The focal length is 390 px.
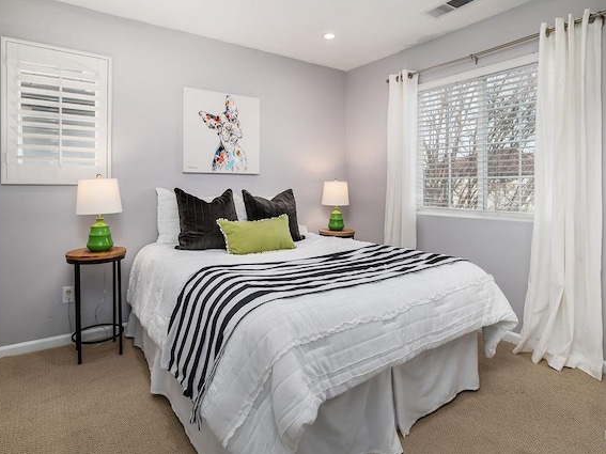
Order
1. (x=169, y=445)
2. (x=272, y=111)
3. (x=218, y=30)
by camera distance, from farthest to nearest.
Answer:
(x=272, y=111)
(x=218, y=30)
(x=169, y=445)

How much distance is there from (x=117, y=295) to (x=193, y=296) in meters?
1.57

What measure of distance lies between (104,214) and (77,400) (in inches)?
51.3

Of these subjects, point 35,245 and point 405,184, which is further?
point 405,184

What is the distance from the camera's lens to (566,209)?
2.57 meters

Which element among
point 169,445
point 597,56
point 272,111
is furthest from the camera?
point 272,111

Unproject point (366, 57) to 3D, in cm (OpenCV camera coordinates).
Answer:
(65, -176, 399)

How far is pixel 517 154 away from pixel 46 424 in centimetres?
349

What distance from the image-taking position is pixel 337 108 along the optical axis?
4409 mm

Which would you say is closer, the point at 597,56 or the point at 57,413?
the point at 57,413

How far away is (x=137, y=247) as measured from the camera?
3.20 meters

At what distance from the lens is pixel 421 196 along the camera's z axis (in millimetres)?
3740

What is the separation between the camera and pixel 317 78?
4225mm

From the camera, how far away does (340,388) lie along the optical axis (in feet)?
4.86

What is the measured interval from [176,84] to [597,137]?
316 centimetres

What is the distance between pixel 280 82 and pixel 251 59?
368 millimetres

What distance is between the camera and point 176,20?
3.12 metres

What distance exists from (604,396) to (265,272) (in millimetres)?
2099

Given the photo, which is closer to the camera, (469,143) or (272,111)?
(469,143)

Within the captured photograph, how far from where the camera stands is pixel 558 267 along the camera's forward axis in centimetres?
260

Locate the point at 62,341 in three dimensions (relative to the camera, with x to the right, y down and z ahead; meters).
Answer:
(-1.82, 0.87, 2.96)

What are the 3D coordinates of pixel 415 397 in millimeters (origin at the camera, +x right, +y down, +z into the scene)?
(576, 877, 1977)

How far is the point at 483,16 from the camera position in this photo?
120 inches
